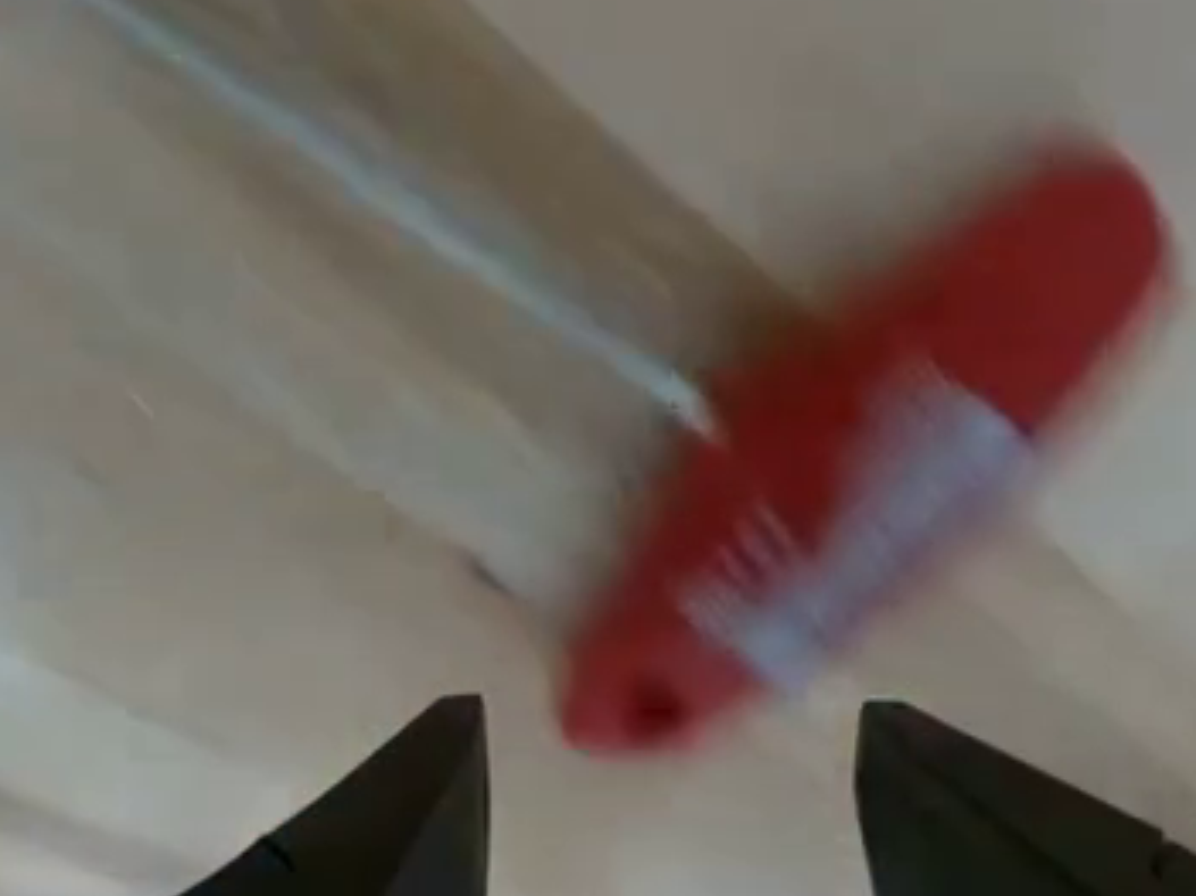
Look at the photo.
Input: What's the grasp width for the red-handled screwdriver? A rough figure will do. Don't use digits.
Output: three centimetres
